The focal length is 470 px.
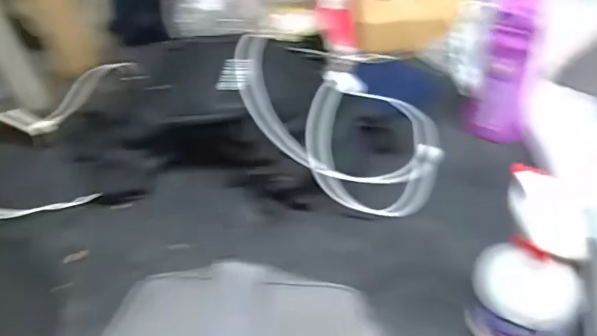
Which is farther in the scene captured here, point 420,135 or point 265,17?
point 265,17

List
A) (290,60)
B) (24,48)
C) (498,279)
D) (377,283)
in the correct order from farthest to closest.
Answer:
(24,48) > (290,60) > (377,283) > (498,279)

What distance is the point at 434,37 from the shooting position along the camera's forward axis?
89.1cm

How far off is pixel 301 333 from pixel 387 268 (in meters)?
0.172

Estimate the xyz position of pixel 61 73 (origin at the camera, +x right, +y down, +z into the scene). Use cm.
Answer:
(-64.1, -25.6, 125.2)

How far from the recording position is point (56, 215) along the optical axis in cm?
68.1

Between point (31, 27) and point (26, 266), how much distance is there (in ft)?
2.637

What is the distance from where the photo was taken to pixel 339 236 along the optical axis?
0.641 metres

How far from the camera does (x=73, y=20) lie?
4.036 feet

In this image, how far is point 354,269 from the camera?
1.966ft

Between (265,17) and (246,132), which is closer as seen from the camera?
(246,132)

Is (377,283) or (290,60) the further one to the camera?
(290,60)

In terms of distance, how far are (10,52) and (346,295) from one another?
1135 mm

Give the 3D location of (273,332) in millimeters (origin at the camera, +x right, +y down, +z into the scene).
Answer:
(-25, 166, 474)

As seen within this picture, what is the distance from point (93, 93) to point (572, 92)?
0.861m

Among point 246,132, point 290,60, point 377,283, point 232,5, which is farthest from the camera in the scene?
point 232,5

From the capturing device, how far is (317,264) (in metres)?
0.604

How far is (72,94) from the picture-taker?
3.152 feet

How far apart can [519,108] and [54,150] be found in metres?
0.745

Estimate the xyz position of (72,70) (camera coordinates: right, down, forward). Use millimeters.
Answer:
(-616, -265, 1263)

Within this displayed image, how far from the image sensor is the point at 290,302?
1.611 feet

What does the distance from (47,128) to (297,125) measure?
18.53 inches

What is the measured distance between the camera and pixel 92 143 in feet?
2.567
